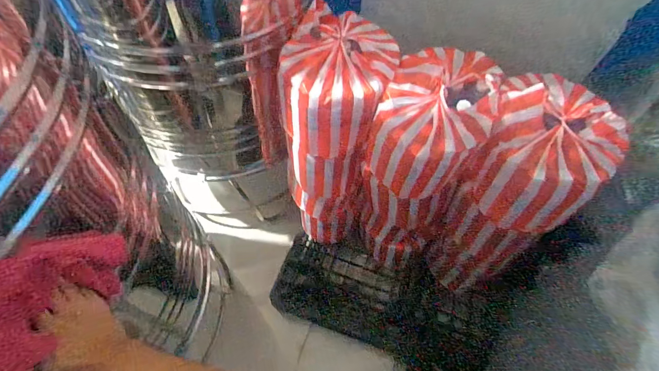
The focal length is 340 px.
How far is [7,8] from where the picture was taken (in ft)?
1.349

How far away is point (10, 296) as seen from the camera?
0.387 metres

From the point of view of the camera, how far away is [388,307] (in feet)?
4.406

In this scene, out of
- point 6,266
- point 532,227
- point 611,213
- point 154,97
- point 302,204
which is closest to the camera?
point 6,266

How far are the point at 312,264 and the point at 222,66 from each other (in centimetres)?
85.7

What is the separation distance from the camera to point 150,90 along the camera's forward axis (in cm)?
101.7

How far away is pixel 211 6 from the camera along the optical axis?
89.2 centimetres

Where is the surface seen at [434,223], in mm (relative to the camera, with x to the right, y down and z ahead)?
(343, 126, 1127)

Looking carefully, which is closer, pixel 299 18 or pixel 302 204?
pixel 299 18

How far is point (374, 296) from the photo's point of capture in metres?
1.374

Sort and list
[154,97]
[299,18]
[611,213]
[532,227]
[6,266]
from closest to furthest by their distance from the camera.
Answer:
[6,266] < [611,213] < [532,227] < [299,18] < [154,97]

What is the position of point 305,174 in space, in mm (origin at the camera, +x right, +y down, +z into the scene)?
(-75, -34, 1061)

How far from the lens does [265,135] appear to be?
1218 mm

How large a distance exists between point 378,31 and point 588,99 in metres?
0.526

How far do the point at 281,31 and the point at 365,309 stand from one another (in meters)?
1.054

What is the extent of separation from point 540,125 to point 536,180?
0.400ft

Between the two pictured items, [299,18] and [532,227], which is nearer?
[532,227]

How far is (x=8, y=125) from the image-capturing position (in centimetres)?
35.7

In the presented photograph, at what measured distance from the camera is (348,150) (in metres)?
0.969

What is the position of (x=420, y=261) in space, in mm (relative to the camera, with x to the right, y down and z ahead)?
(327, 270, 1232)

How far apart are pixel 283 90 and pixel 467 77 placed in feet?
1.472

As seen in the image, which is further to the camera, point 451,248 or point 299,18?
point 451,248

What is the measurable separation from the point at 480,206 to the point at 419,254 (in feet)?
1.176
